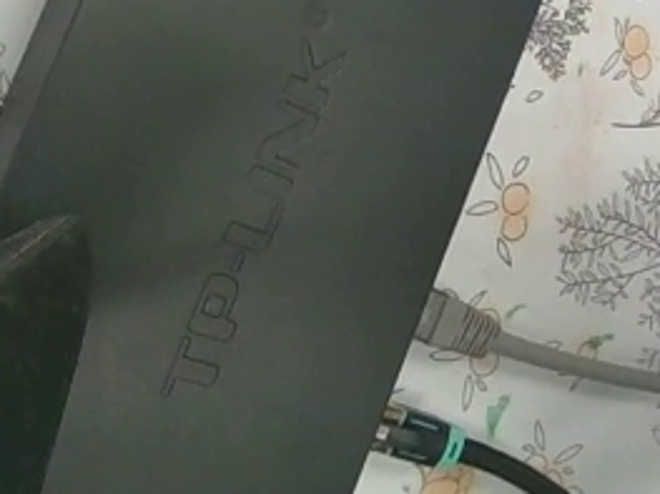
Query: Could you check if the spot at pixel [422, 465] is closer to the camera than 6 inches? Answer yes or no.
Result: No
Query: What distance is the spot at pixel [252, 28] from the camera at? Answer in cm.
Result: 19.2 centimeters
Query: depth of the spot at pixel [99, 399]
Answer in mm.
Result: 195 millimeters
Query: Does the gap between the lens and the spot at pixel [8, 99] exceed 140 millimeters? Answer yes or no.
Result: Yes
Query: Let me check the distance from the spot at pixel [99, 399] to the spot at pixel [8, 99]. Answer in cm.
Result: 6.1 centimeters
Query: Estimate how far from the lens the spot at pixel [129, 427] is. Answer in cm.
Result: 19.9 centimeters
